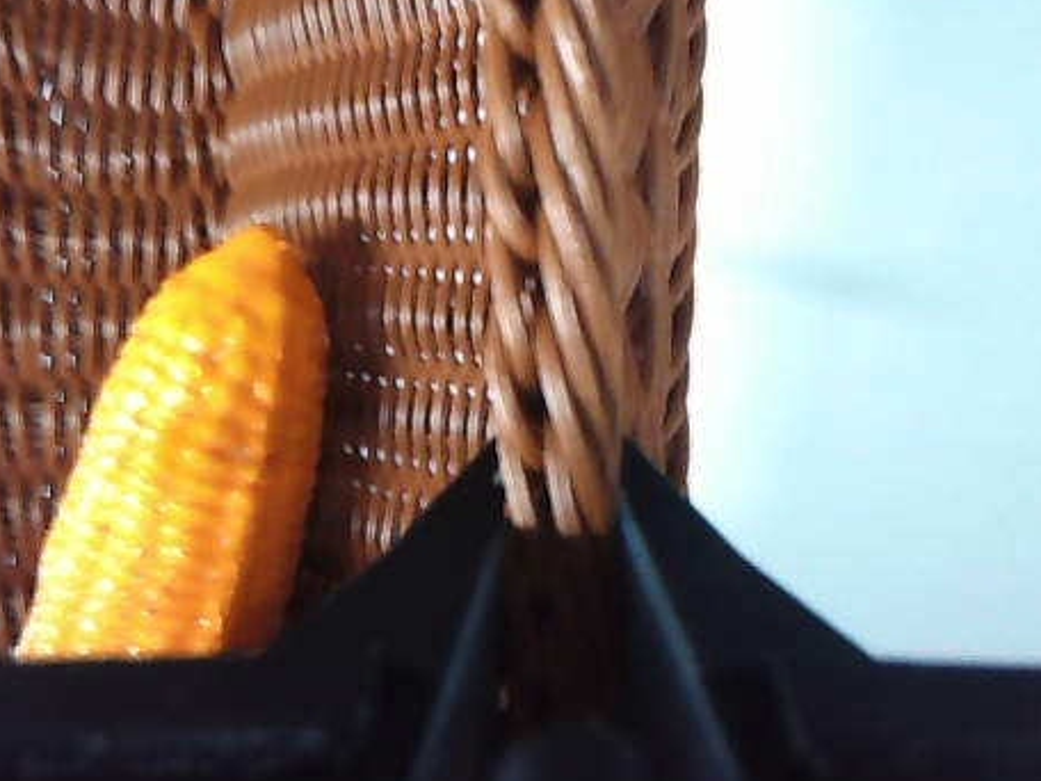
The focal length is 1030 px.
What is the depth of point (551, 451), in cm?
10.7
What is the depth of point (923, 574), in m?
0.314
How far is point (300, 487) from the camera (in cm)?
20.5
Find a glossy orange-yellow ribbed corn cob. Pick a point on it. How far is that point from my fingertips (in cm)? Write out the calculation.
Where the fingertips would meet: pixel (567, 509), depth ≈ 12.3 cm
Glossy orange-yellow ribbed corn cob: pixel (172, 544), depth ≈ 18.6 cm
Ahead = object depth - fingertip depth = 18.6 - 12.3 = 6.3 cm
Right of the fingertips ≈ -7.1 cm
Down from the fingertips ≈ 2.1 cm
Straight-line distance = √(ahead² + right² + down²) = √(6.3² + (-7.1)² + 2.1²) = 9.7 cm
